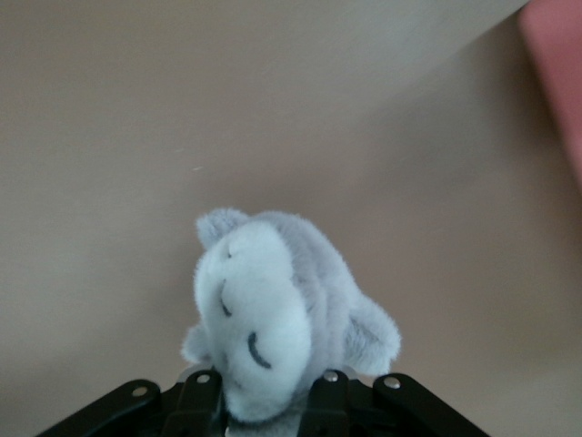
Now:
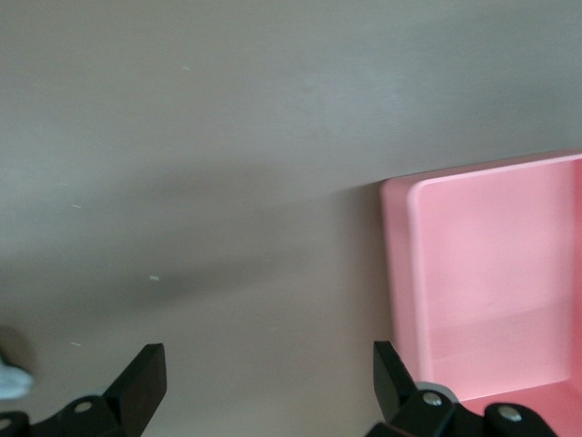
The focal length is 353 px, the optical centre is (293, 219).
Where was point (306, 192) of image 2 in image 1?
[433, 56]
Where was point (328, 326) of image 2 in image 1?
[506, 205]
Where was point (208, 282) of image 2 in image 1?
[356, 200]
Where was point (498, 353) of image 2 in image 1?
out of view
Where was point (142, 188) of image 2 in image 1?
[256, 122]
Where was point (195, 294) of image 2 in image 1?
[346, 218]
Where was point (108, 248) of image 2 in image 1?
[244, 199]
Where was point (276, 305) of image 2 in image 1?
[438, 201]
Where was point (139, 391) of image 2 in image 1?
on the gripper
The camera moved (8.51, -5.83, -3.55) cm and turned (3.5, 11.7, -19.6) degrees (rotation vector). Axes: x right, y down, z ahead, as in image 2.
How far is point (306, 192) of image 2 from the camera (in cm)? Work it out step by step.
Same point in image 1: (433, 56)
Lens distortion: small
With the camera's turn undone = (433, 56) rotated by (-3.5, -11.7, 19.6) degrees = (392, 130)
Parallax in x = 392 - 306 = 86 px
Pixels from centre = 392 - 293 = 99 px
Depth = (focal length * move right - pixels from centre * move ahead) / parallax = (353 * 8.51 - 99 * (-3.55)) / 86 = (3004.03 - (-351.45)) / 86 = 3355.48 / 86 = 39.0 cm
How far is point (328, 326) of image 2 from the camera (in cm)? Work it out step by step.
Same point in image 1: (506, 205)
Lens distortion: small
With the camera's turn undone = (506, 205) rotated by (-3.5, -11.7, 19.6) degrees = (409, 281)
Parallax in x = 409 - 328 = 81 px
Pixels from centre = 409 - 293 = 116 px
Depth = (focal length * move right - pixels from centre * move ahead) / parallax = (353 * 8.51 - 116 * (-3.55)) / 81 = (3004.03 - (-411.8)) / 81 = 3415.83 / 81 = 42.2 cm
